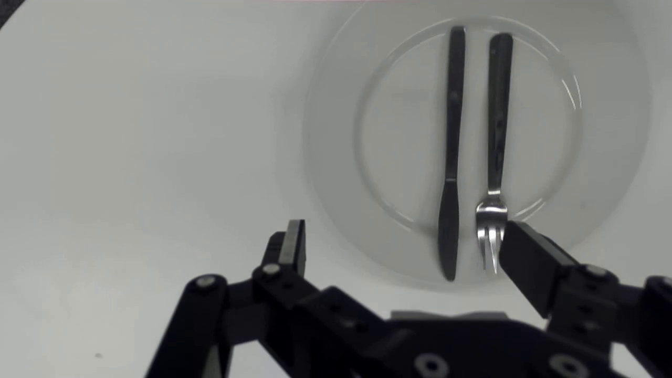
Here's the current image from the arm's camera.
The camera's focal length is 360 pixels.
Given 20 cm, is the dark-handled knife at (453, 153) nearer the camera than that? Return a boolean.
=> false
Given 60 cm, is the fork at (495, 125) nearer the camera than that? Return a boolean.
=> true
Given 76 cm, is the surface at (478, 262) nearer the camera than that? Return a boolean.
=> true
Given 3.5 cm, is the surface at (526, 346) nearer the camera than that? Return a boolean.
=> false
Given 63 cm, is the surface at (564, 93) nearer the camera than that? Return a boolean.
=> true
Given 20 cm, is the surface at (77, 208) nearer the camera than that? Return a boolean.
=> false
